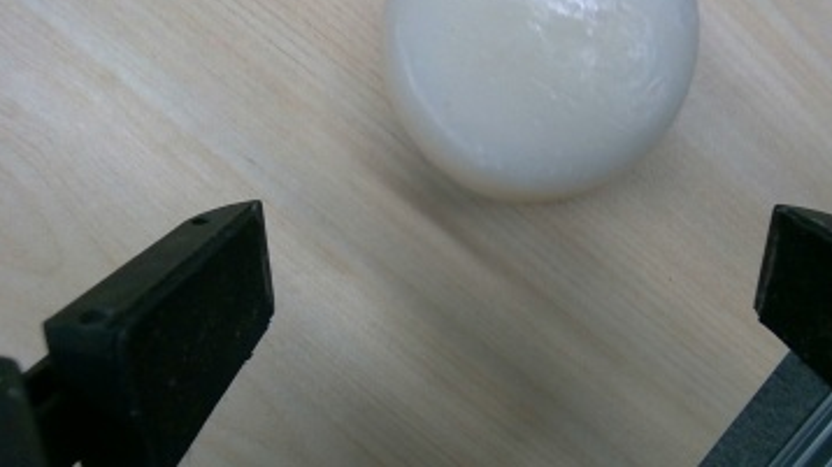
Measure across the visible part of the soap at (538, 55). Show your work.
Actual size ≈ 6.3 cm
Endpoints: (386, 55), (696, 55)
Size in the image = 696 - 386 = 310 px
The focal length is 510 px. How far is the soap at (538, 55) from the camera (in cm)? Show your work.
Distance from the camera = focal length × actual size / size in the image = 510 × 6.3 / 310 = 10.4 cm
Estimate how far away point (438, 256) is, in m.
0.136
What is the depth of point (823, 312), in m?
0.075
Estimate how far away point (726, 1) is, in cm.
13.6
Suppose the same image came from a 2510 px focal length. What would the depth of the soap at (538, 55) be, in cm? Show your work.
Distance from the camera = focal length × actual size / size in the image = 2510 × 6.3 / 310 = 51.0 cm
